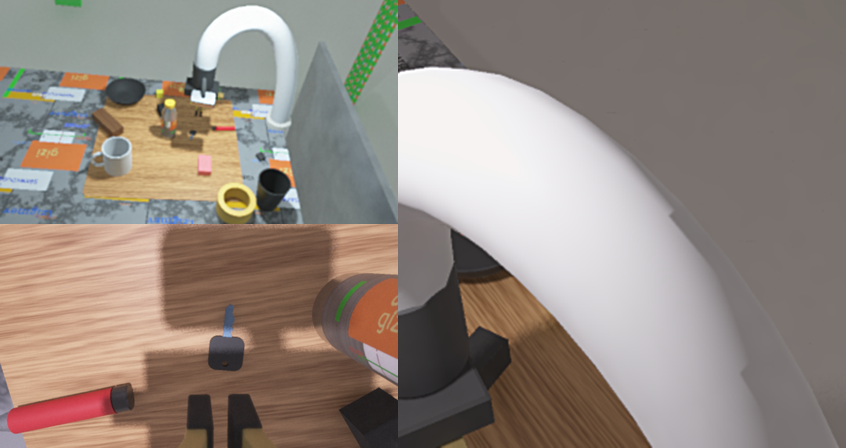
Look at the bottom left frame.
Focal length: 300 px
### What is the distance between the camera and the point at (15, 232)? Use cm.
Roughly 18.3 cm.

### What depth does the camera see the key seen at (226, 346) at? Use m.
Roughly 0.197 m.

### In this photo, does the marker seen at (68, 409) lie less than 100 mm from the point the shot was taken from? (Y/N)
N.

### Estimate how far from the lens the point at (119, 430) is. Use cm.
Roughly 21.4 cm.

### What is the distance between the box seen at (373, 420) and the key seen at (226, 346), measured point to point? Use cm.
Roughly 9.9 cm.

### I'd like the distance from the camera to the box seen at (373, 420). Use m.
Roughly 0.185 m.

